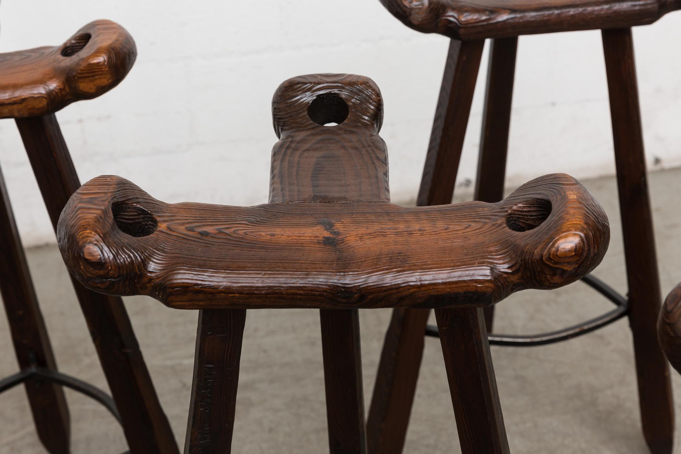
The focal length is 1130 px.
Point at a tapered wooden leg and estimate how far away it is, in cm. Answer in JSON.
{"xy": [495, 131], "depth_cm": 151.2}
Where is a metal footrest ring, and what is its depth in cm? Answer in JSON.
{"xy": [567, 330], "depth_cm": 147.5}
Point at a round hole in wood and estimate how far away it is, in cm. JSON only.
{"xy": [133, 219], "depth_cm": 82.3}
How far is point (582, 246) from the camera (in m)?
0.769
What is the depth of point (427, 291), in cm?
78.0
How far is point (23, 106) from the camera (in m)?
1.042
